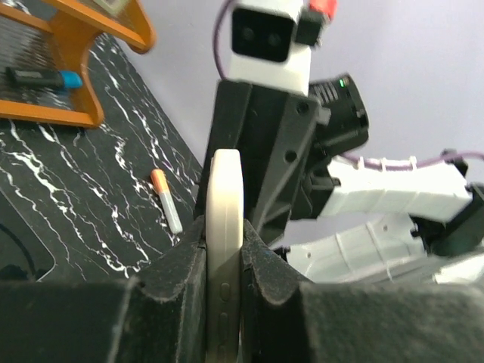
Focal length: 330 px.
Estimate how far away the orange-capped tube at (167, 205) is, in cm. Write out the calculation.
Real size ≈ 12.1 cm
Edge pixels: (155, 169), (176, 233)
Size in pixels = √((176 − 155)² + (233 − 169)²) = 67 px
Distance from the camera = focal length × real size ÷ size in pixels = 330 × 12.1 ÷ 67 = 59.6 cm
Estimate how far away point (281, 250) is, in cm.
56.9
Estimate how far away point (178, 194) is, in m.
0.63
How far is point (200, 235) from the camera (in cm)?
11.6
